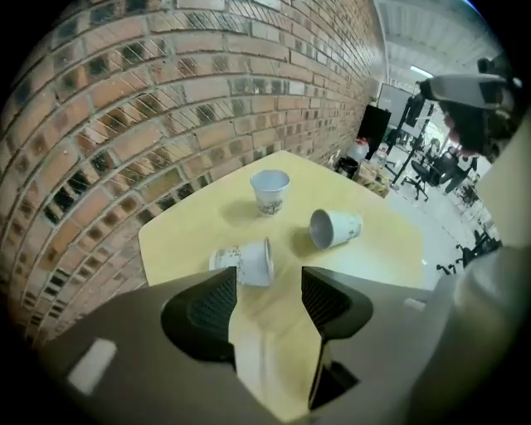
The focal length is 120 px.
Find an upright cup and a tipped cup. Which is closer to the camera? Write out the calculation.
Upright cup: pixel (270, 191), depth ≈ 21.7 cm
Tipped cup: pixel (247, 261), depth ≈ 15.8 cm
Comparison: 15.8 < 21.7
Closer to the camera: tipped cup
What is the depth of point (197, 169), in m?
0.32
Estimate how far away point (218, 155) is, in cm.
34.4
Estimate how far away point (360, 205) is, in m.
0.30
